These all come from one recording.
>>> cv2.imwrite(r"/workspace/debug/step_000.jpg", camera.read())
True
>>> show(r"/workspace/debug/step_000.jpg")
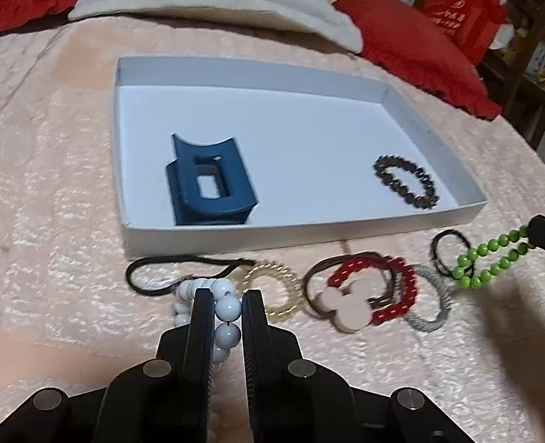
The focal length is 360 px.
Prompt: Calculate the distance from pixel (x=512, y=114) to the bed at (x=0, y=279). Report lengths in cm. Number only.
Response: 163.5

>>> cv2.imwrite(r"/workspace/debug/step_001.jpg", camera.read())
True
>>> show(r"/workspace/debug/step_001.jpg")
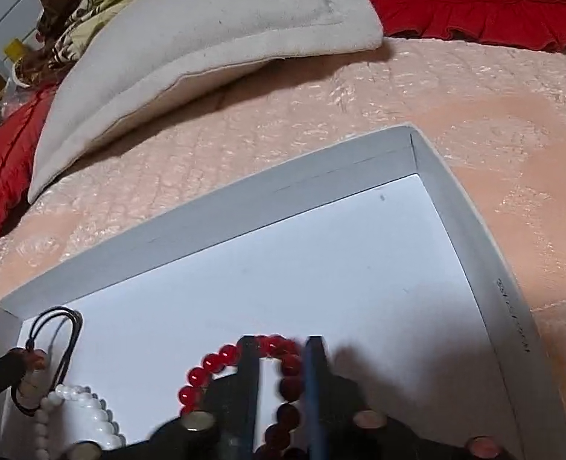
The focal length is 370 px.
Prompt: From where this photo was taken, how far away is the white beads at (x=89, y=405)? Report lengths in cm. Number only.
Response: 17.6

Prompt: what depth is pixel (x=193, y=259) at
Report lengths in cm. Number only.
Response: 21.2

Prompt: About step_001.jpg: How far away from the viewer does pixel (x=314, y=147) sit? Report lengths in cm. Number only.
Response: 23.0

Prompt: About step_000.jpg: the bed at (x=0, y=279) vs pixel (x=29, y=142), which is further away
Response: pixel (x=29, y=142)

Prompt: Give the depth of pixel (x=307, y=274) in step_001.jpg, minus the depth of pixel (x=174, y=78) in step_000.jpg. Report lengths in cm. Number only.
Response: -15.0

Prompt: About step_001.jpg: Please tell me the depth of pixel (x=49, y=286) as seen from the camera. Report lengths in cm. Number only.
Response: 23.3

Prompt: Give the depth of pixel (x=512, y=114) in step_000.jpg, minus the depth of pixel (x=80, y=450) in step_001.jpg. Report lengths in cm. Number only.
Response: 112.8

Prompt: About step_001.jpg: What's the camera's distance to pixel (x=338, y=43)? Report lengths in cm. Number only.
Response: 23.9

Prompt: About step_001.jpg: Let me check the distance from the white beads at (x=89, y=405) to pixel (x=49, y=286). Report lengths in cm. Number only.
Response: 10.3

